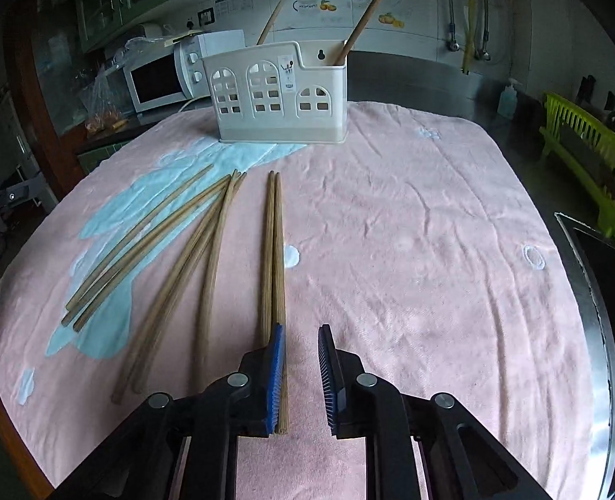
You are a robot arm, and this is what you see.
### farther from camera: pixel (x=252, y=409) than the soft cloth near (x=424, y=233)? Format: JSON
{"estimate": false}

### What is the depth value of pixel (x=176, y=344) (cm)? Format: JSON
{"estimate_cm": 14.7}

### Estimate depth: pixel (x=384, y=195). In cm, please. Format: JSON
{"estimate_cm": 23.9}

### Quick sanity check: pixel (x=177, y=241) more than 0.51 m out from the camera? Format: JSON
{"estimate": false}

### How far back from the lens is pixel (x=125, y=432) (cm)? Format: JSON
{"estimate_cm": 4.4}

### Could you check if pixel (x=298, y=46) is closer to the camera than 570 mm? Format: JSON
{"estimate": true}

